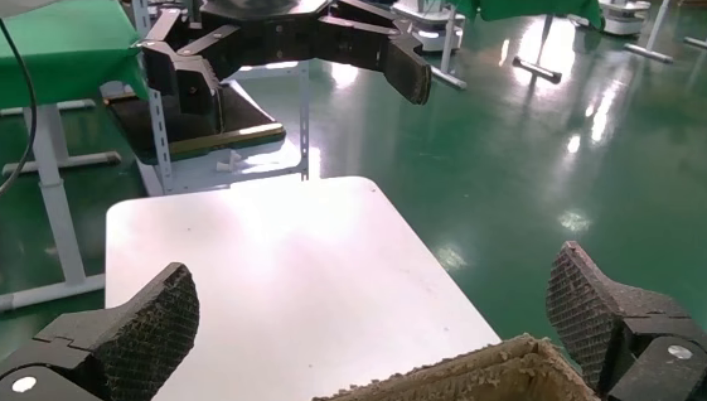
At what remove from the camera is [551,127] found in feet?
10.66

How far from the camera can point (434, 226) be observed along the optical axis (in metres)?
2.32

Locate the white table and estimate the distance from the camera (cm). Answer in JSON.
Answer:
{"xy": [274, 281], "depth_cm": 87.8}

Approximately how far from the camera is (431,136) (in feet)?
10.20

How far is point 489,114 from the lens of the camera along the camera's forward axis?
3.40m

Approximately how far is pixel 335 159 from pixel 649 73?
2774 mm

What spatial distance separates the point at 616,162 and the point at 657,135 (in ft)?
1.71

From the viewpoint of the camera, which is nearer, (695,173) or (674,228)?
(674,228)

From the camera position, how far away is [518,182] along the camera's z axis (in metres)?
2.68

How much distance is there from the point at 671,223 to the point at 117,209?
229.5 centimetres

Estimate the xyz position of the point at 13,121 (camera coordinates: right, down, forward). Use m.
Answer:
(-1.796, -0.416, 2.833)

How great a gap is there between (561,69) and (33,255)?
146.46 inches

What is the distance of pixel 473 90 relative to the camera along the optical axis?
3.77 metres

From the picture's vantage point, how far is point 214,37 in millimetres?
280

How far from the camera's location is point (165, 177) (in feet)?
5.25

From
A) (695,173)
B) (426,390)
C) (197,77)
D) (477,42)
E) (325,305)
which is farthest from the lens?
(477,42)

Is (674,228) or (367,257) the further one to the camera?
(674,228)

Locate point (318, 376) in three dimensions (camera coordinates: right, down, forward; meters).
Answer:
(-0.047, 0.232, 0.714)
